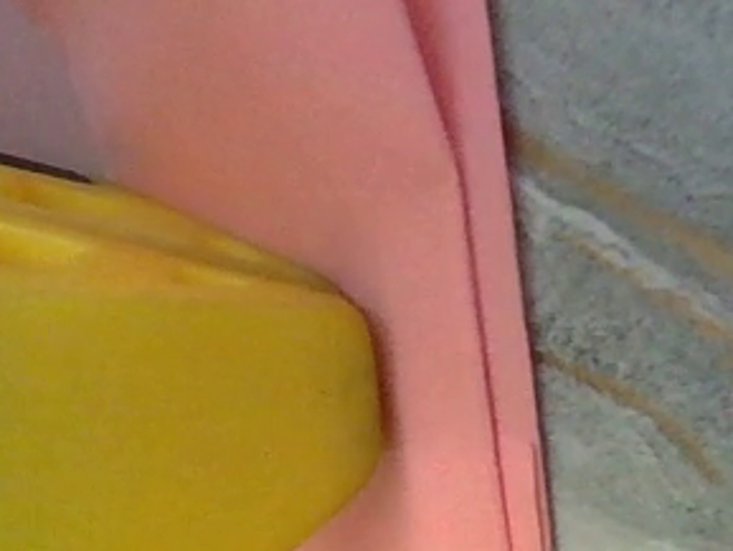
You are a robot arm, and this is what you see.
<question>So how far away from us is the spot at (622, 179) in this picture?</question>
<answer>Its depth is about 6.3 centimeters.</answer>
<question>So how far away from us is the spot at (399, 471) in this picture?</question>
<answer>Its depth is about 8.2 centimeters.</answer>
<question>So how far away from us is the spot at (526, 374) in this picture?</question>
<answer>Its depth is about 7.1 centimeters.</answer>
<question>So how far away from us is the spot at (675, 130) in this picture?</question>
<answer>Its depth is about 6.0 centimeters.</answer>
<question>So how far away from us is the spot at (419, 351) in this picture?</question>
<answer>Its depth is about 7.7 centimeters.</answer>
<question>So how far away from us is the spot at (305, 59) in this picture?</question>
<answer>Its depth is about 7.7 centimeters.</answer>
